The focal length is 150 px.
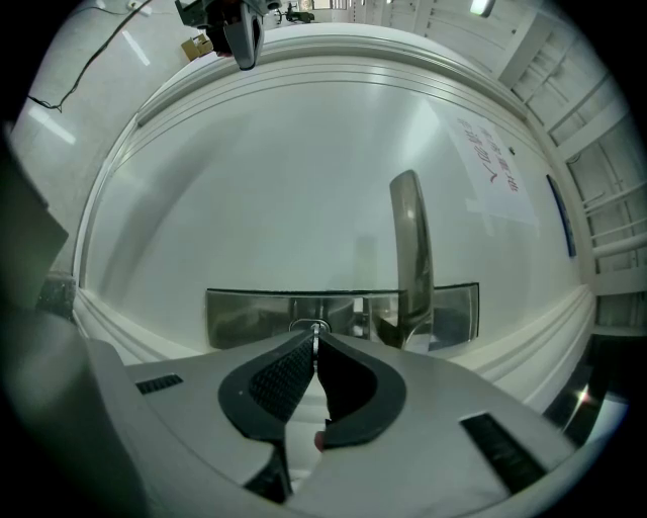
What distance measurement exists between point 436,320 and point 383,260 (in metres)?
0.090

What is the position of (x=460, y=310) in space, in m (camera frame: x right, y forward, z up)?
(0.162, 0.138, -0.062)

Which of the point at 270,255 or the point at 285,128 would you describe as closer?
the point at 270,255

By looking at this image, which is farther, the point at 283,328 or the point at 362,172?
the point at 362,172

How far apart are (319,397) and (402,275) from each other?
0.426ft

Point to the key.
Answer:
(314, 328)

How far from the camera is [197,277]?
163 millimetres

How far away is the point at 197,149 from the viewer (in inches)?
8.09

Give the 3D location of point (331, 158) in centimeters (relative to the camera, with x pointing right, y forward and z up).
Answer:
(1.1, 18.3, 13.3)

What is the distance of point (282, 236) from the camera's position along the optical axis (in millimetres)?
167

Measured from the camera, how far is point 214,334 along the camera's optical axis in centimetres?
14.6

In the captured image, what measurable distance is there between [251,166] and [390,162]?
0.640 feet

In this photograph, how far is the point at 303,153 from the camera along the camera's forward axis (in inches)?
7.34

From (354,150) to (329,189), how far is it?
7.7 centimetres

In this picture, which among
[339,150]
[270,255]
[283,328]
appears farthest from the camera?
[339,150]

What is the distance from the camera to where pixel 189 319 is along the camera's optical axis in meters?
0.153

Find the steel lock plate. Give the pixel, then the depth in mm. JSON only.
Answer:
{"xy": [253, 316], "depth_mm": 148}

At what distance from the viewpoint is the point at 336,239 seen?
16.4 centimetres

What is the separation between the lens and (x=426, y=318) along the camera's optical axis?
0.266ft

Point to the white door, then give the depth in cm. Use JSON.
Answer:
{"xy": [284, 192], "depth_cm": 17.7}
